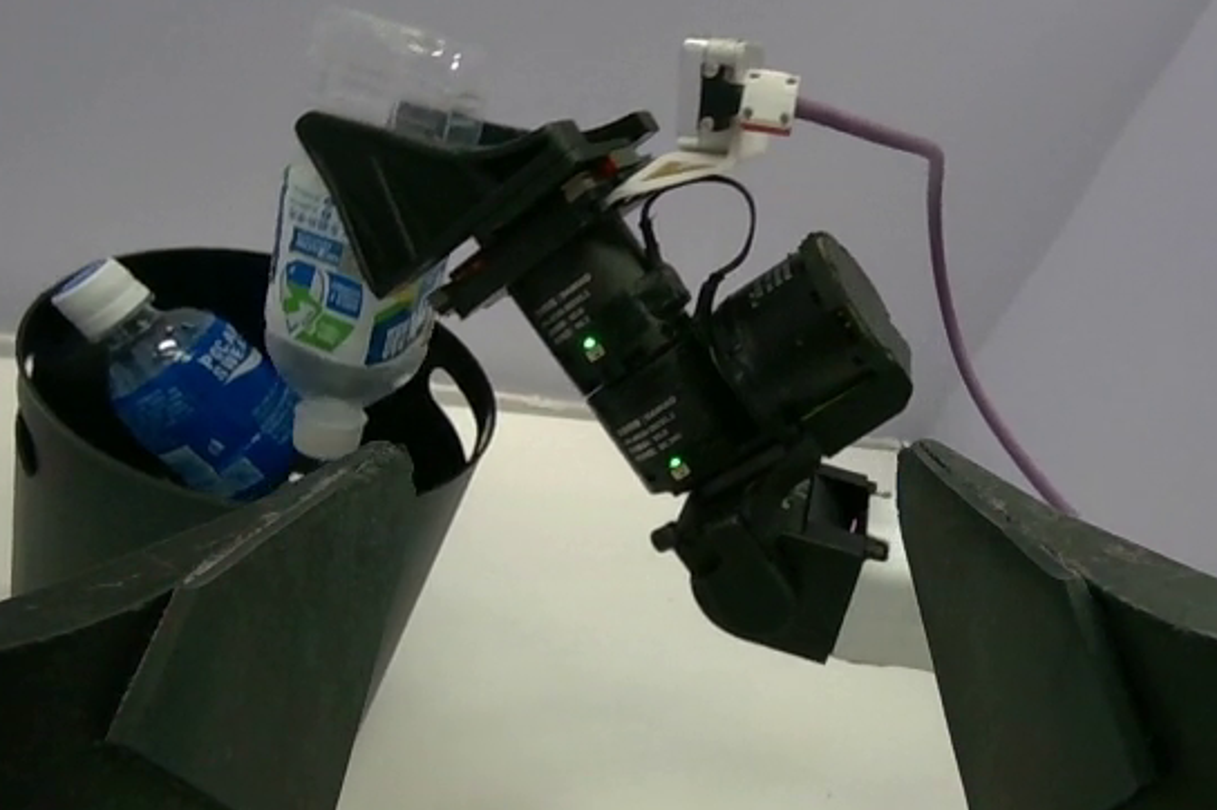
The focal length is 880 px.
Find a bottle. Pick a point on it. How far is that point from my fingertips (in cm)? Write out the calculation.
Where the fingertips would meet: at (654, 455), depth ≈ 14.9 cm
Bottle: at (202, 401), depth ≈ 37.2 cm
Ahead = object depth - fingertip depth = 37.2 - 14.9 = 22.3 cm
Right of the fingertips ≈ -20.2 cm
Down from the fingertips ≈ 0.2 cm
Straight-line distance = √(ahead² + right² + down²) = √(22.3² + (-20.2)² + 0.2²) = 30.1 cm
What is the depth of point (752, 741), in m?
0.64
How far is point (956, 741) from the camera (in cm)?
12.0
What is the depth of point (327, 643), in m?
0.12
